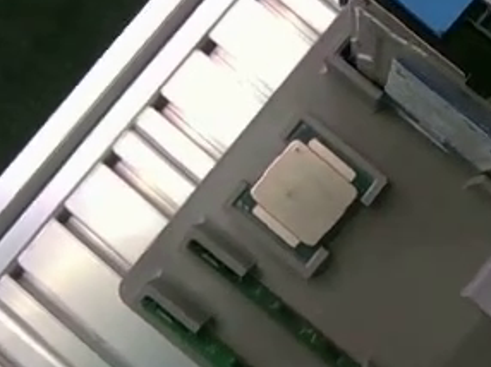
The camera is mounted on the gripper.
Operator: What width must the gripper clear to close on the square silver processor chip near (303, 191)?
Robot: 1.7 inches
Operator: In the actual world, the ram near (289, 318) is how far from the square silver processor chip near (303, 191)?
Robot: 2.5 inches
